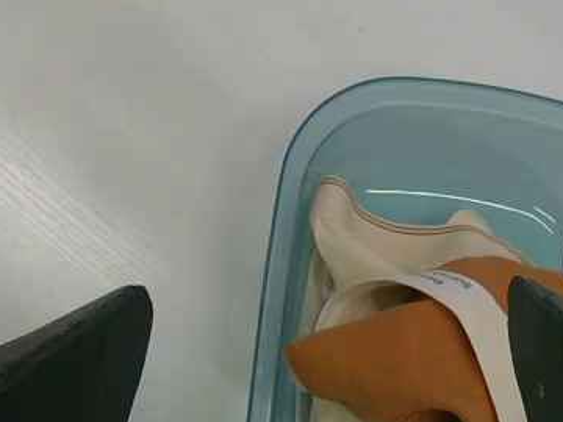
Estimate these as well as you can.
### Which is more close to camera, the spot at pixel (365, 341) or the spot at pixel (213, 341)? Reply in plain English.
The closer one is the spot at pixel (365, 341).

### Could you estimate how far the spot at pixel (421, 232) is from the camera, in cm? Reply in plain English.
The camera is 39 cm from the spot at pixel (421, 232).

### What's the camera's distance to the spot at pixel (14, 24), in cm? Reply in plain English.
41 cm.

### Tell me the distance from the camera to the spot at pixel (379, 33). Measure in cm. Reply in plain English.
It's about 46 cm away.

### How far from the camera would you say the spot at pixel (244, 49) is, in cm? Reply in plain English.
43 cm, roughly.

### What's the distance from my viewpoint to the spot at pixel (155, 25), in cm? Reply in plain English.
Around 42 cm.

